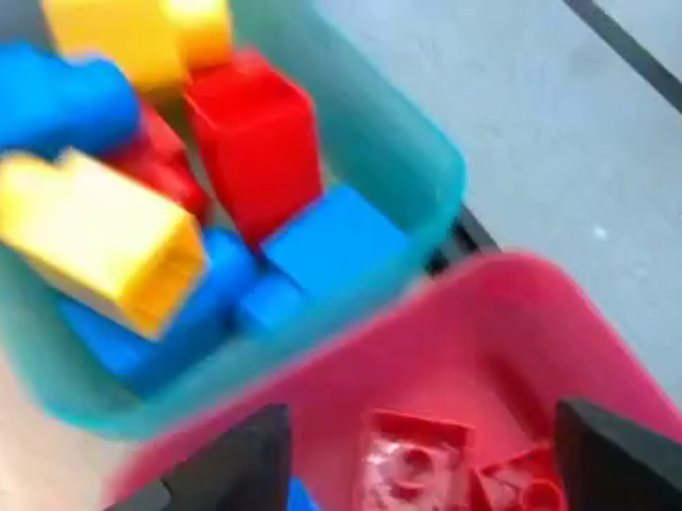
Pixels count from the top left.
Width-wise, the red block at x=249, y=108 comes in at 3.5 cm.
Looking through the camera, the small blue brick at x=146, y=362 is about 17.0 cm away.
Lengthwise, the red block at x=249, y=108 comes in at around 4.9 cm.
